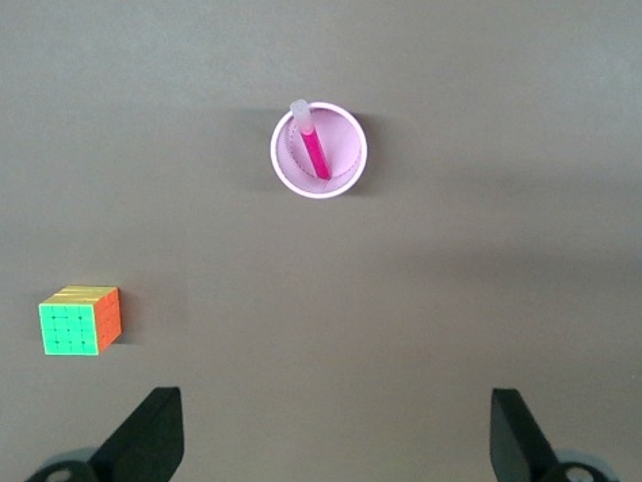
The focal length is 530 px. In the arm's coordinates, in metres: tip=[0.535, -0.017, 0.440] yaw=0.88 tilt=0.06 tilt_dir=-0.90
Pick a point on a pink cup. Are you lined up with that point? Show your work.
Pink cup: pixel (340, 132)
Spot straight below the gripper: (365, 219)
Error right in the image ≈ -0.025 m
Error up in the image ≈ 0.100 m
Image right, in the arm's axes = (cos(yaw), sin(yaw)) = (cos(0.88), sin(0.88)) = (0.637, 0.771)
Image up, in the arm's axes = (-sin(yaw), cos(yaw)) = (-0.771, 0.637)
Move = error right × image right + error up × image up = -0.025 × (0.637, 0.771) + 0.100 × (-0.771, 0.637) = (-0.093, 0.044) m
Goal = tip + move = (0.535, -0.017) + (-0.093, 0.044) = (0.442, 0.027) m
Length of the move = √((-0.093)² + 0.044²) = 0.103 m
Lined up (within 0.02 m)? 0.103 ≥ 0.02, so no
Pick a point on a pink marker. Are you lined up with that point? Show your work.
Pink marker: pixel (301, 108)
Spot straight below the gripper: (365, 219)
Error right in the image ≈ -0.053 m
Error up in the image ≈ 0.119 m
Image right, in the arm's axes = (cos(yaw), sin(yaw)) = (cos(0.88), sin(0.88)) = (0.637, 0.771)
Image up, in the arm's axes = (-sin(yaw), cos(yaw)) = (-0.771, 0.637)
Move = error right × image right + error up × image up = -0.053 × (0.637, 0.771) + 0.119 × (-0.771, 0.637) = (-0.126, 0.035) m
Goal = tip + move = (0.535, -0.017) + (-0.126, 0.035) = (0.409, 0.018) m
Length of the move = √((-0.126)² + 0.035²) = 0.131 m
Lined up (within 0.02 m)? 0.131 ≥ 0.02, so no
